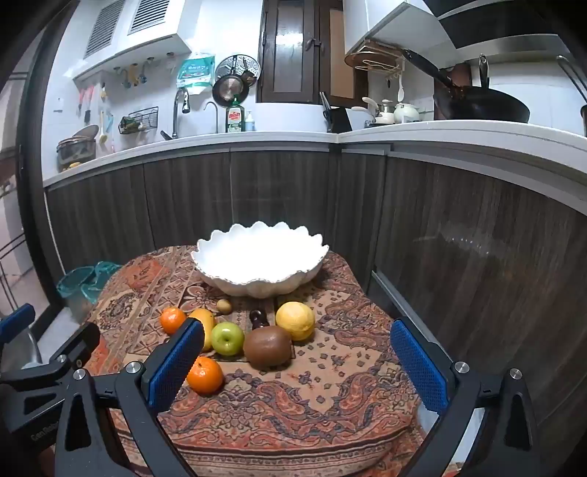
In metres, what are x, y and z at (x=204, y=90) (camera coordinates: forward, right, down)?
(1.053, -0.575, -1.004)

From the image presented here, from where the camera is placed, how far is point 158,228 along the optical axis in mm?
882

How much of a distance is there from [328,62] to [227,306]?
5.405 feet

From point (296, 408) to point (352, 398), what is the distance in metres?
0.068

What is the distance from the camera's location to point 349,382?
24.6 cm

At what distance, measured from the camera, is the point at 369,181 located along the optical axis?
2.029 ft

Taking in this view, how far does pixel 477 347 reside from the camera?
9.75 inches

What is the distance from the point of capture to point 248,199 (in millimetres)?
892

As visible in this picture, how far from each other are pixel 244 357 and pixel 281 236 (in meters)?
0.349

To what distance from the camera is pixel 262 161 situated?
835 mm

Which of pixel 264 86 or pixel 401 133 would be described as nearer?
pixel 401 133

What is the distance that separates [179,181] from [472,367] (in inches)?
42.09

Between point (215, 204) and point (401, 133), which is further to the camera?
point (215, 204)

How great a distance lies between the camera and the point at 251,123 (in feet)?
3.852

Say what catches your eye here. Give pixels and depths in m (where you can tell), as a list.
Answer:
- patterned cloth (312, 396): 0.229 m
- brown kiwi (267, 347): 0.257 m
- lemon (295, 320): 0.296 m
- white scalloped bowl (259, 257): 0.546 m
- wok (484, 105)
- green apple (228, 338): 0.273 m

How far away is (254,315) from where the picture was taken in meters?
0.346

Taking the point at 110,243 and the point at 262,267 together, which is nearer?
the point at 262,267

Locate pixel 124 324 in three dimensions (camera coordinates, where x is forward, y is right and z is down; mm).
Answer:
(302, -305, 127)
